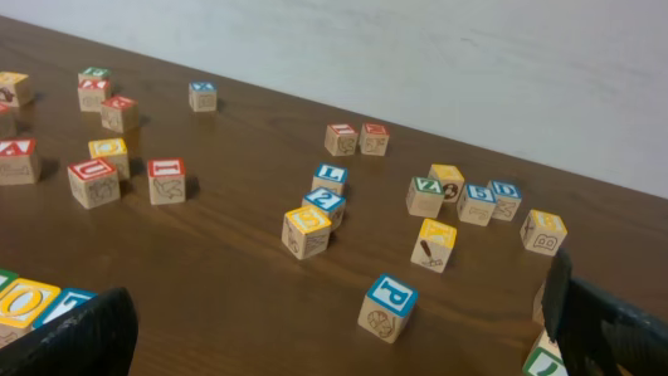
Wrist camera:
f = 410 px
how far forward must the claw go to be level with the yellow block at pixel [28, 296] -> 0.113 meters
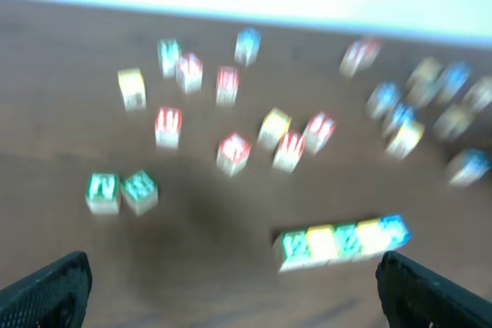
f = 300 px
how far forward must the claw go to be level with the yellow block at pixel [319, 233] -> 0.185 meters
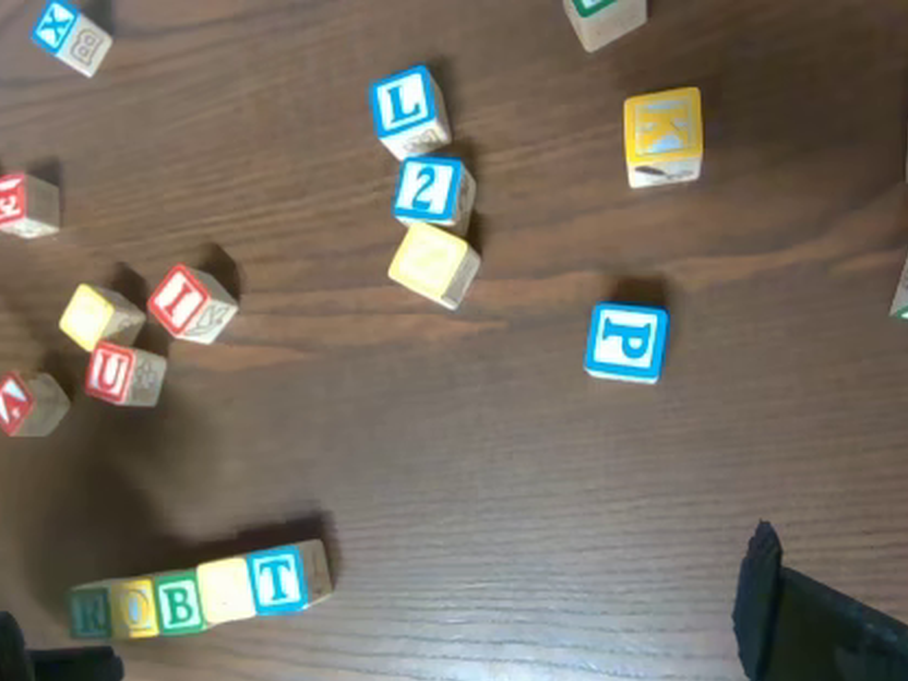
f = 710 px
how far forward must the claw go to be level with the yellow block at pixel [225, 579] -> 0.216 meters
